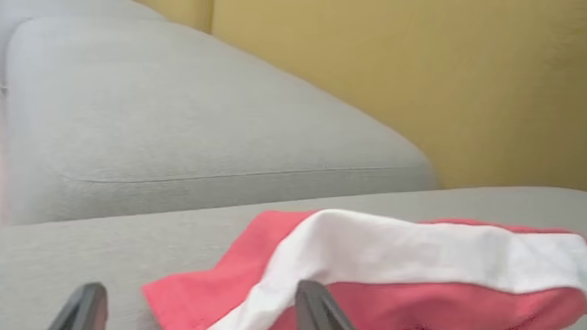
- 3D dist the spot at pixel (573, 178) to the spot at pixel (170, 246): 69 centimetres.
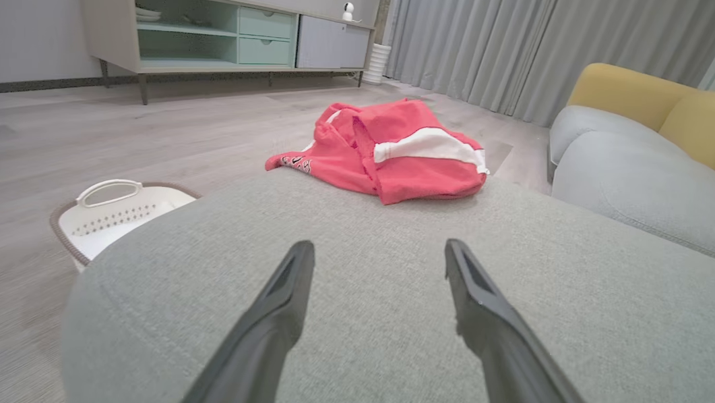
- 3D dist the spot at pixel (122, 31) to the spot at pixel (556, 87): 346 centimetres.
